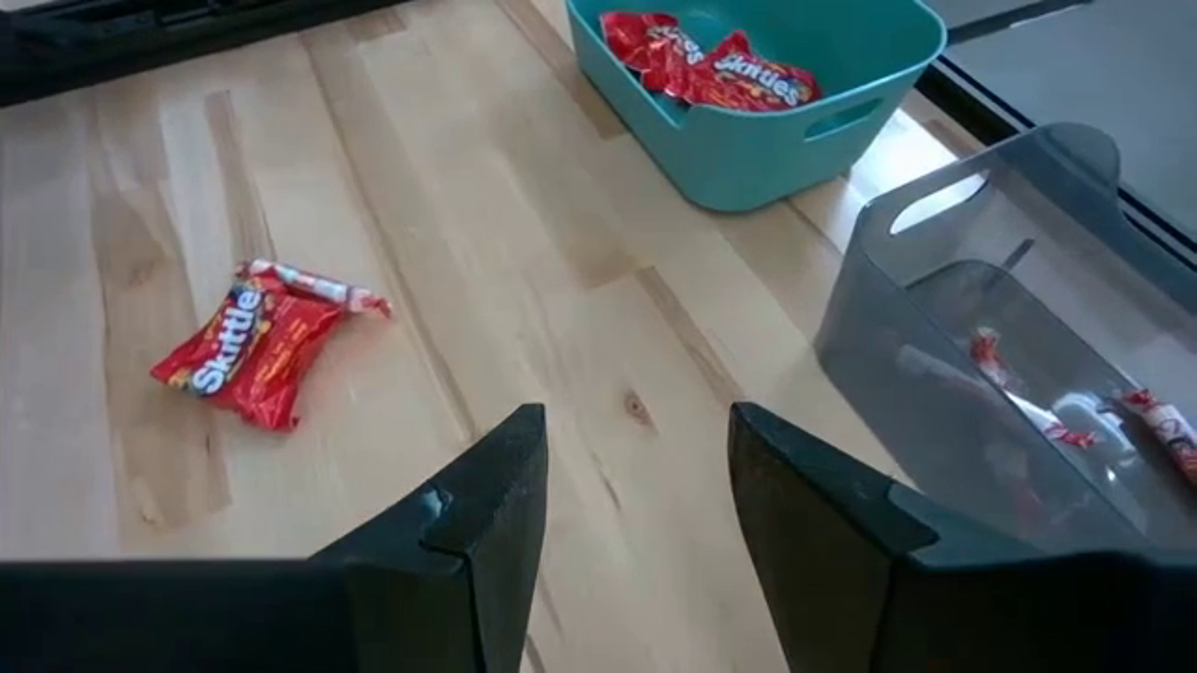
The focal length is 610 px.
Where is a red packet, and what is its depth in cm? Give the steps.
Pixel: (745, 83)
Edge pixels: (699, 65), (814, 80)
Span in pixels = sqrt((814 - 699)**2 + (80 - 65)**2) = 116 px
Real span ~ 7.1 cm
Depth = focal length * real span / span in pixels = 610 * 7.1 / 116 = 37.3 cm
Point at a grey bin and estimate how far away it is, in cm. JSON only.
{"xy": [1029, 262], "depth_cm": 30.8}
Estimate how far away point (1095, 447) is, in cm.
26.5
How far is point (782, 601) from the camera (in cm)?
8.6
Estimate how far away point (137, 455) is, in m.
0.262
